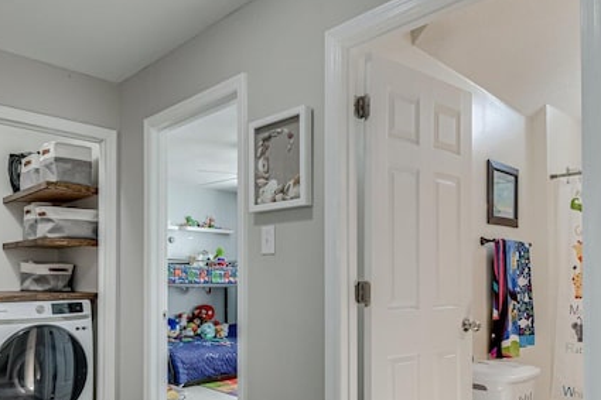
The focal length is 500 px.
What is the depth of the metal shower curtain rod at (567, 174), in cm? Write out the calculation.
Edge pixels: (548, 177), (581, 170)
Real span ≈ 23.6 cm
Apparent span = sqrt((581 - 548)^2 + (177 - 170)^2) = 34 px
Depth = focal length * real span / apparent span = 500 * 23.6 / 34 = 347.1 cm
